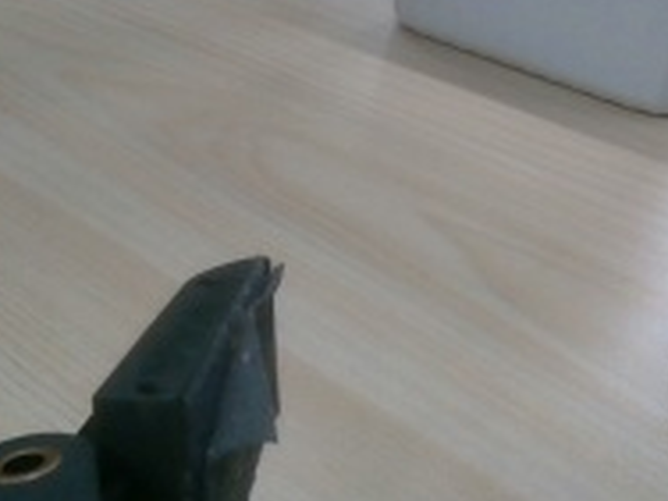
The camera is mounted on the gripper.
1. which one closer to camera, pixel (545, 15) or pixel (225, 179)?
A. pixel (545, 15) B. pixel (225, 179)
B
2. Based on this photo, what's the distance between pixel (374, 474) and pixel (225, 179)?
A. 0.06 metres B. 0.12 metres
B
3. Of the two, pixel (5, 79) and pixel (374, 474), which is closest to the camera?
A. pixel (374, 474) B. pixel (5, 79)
A
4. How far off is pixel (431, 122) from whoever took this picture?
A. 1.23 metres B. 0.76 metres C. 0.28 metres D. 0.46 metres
C
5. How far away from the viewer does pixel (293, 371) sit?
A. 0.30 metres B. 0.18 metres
B
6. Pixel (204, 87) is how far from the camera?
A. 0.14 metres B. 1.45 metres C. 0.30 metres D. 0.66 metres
C
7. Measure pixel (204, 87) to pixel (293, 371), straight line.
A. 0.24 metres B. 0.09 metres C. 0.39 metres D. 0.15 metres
D
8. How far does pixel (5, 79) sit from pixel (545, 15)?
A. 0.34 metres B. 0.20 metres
B
